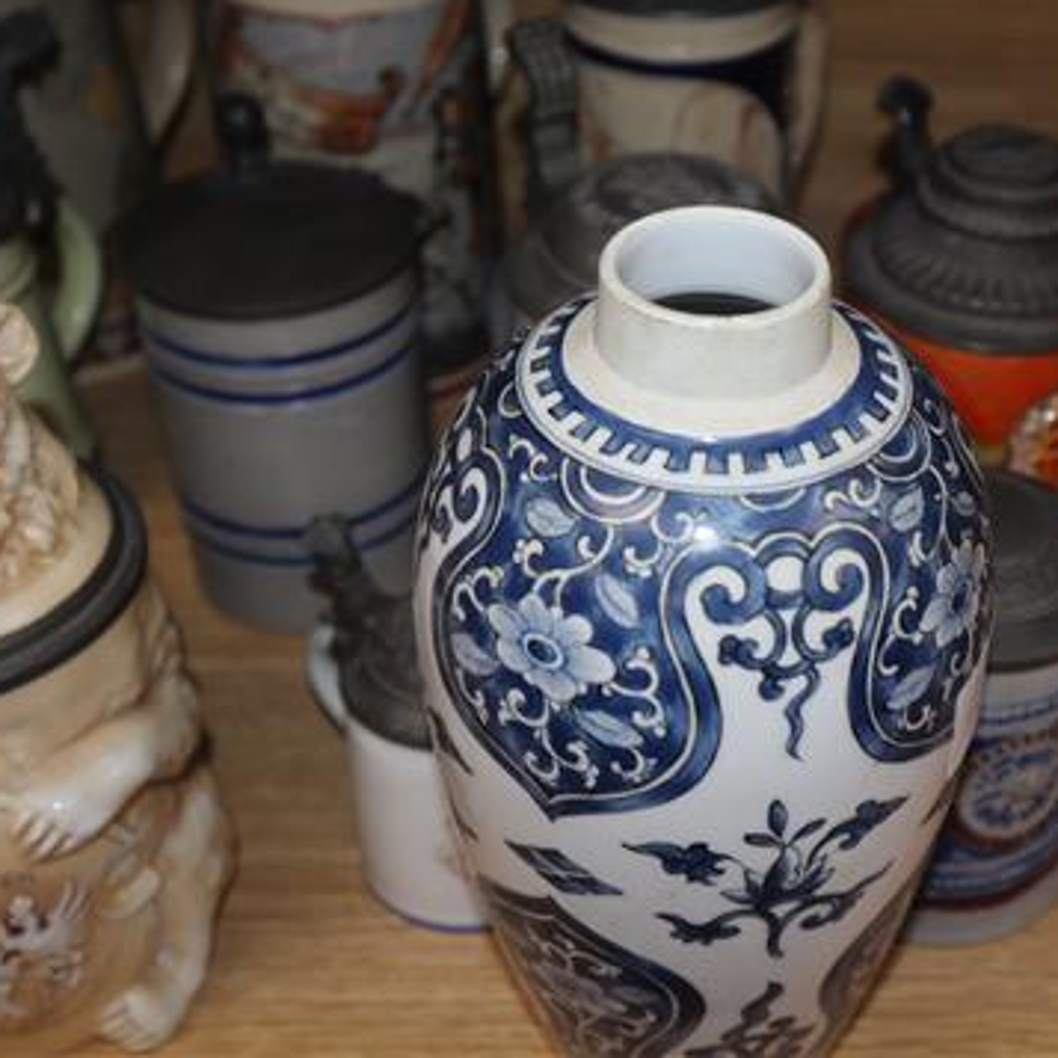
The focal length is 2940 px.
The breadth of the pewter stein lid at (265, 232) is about 3.5 inches.
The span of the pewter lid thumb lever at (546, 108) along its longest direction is 2.2 inches.
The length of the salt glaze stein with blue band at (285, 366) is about 6.0 inches.
